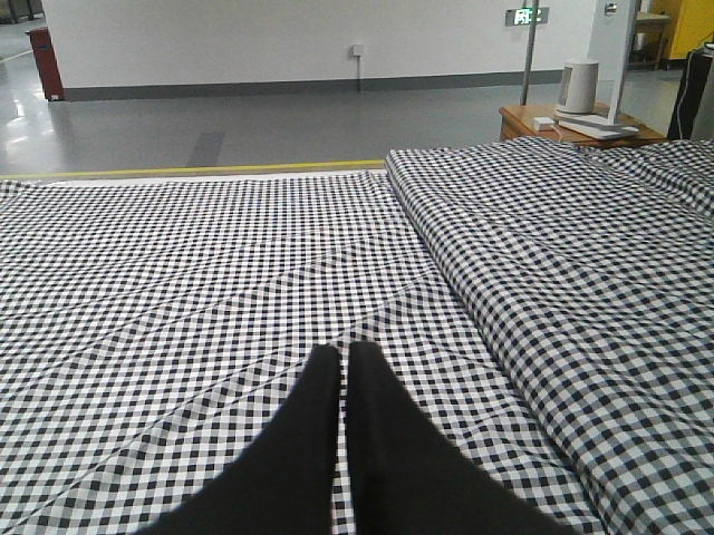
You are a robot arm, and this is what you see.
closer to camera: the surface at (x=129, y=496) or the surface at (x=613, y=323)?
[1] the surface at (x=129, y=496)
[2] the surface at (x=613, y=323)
[1] the surface at (x=129, y=496)
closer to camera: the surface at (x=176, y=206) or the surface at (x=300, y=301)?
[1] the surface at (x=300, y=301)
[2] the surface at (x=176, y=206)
[1] the surface at (x=300, y=301)
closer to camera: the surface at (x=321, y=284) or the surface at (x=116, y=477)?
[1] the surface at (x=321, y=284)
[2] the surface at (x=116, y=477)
[2] the surface at (x=116, y=477)
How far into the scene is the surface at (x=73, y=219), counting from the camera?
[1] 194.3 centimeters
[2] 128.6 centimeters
[2] 128.6 centimeters
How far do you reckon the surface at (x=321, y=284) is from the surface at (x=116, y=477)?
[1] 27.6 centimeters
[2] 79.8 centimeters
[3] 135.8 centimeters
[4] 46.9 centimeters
[4] 46.9 centimeters
